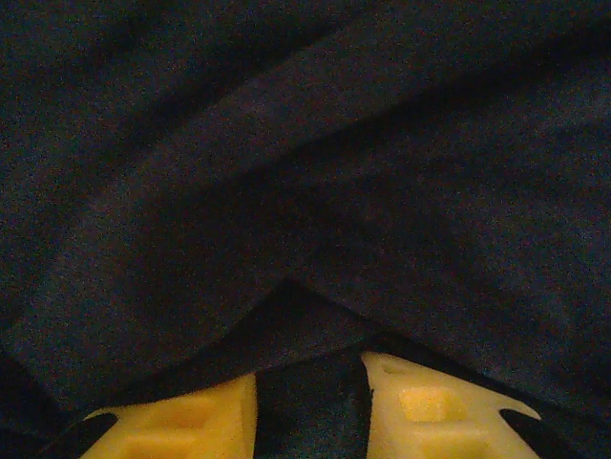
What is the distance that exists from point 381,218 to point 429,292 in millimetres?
20

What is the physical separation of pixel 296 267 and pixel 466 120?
1.75 inches

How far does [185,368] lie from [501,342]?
7.0 centimetres

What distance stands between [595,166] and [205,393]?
9.2cm

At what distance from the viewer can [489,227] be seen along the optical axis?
0.08m

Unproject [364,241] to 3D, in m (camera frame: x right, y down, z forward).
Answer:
(0.014, 0.002, 0.082)

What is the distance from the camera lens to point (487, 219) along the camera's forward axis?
0.08 m

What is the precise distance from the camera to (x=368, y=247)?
0.08 m

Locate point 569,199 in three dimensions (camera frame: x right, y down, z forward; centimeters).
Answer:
(5.7, -0.7, 7.9)

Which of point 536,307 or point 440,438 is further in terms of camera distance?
point 536,307

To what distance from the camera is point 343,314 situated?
0.273ft

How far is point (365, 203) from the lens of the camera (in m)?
0.08

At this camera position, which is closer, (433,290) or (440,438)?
(440,438)

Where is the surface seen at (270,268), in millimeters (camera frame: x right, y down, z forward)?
(-6, 8, 78)

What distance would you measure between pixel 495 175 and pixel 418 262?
2.4 cm

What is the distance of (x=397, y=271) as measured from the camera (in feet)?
0.27

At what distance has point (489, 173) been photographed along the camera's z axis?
0.253 ft

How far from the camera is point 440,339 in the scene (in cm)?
8.4

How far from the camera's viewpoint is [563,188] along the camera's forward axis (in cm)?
7.8

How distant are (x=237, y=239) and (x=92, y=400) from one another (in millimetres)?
43
